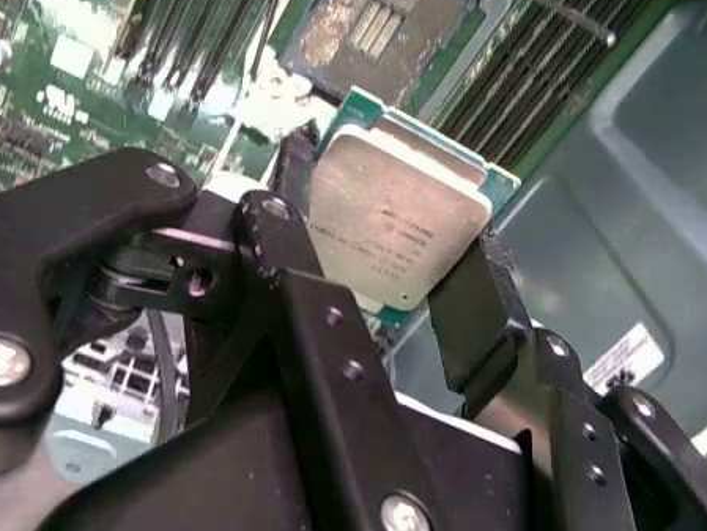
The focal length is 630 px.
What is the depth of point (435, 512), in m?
0.07
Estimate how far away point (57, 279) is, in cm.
8.1
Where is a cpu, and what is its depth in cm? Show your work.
Location: (403, 246)
Endpoints: (314, 166), (463, 251)
Apparent size = √((463 - 314)² + (251 - 166)²) = 172 px
Physical size ≈ 4.2 cm
Depth = focal length × physical size / apparent size = 630 × 4.2 / 172 = 15.4 cm
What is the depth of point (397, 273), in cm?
15.4
